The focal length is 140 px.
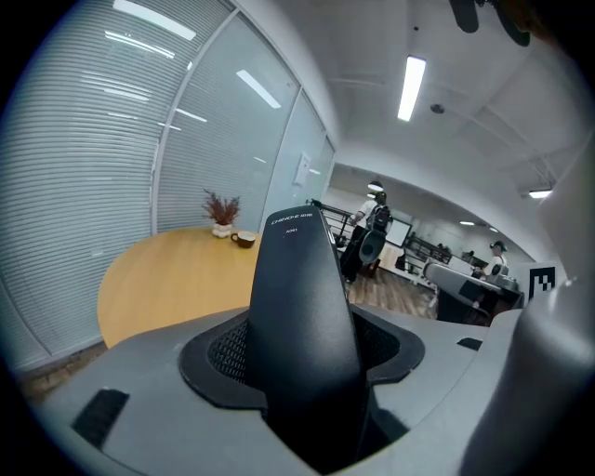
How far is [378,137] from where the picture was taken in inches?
96.94

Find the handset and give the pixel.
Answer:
[302,316]

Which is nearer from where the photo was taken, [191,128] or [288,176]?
[191,128]

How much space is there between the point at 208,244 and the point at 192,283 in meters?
0.297

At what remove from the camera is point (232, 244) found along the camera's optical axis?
733mm

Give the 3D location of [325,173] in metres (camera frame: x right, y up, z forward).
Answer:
(0.548, 1.365, 2.817)

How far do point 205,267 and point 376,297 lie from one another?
222.9 centimetres

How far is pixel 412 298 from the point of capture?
2.032 meters

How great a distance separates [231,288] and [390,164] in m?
3.468

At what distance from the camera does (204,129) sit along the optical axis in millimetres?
654

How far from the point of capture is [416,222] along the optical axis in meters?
3.905

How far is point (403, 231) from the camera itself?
2.086 meters

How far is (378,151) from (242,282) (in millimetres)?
3481

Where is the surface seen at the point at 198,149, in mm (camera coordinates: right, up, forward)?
(-639, 556, 685)

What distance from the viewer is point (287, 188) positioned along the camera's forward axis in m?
1.787

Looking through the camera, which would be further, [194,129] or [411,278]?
[411,278]

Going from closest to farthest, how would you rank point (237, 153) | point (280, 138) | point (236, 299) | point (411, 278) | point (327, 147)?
point (236, 299) < point (237, 153) < point (280, 138) < point (327, 147) < point (411, 278)

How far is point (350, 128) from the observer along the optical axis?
2.655 metres
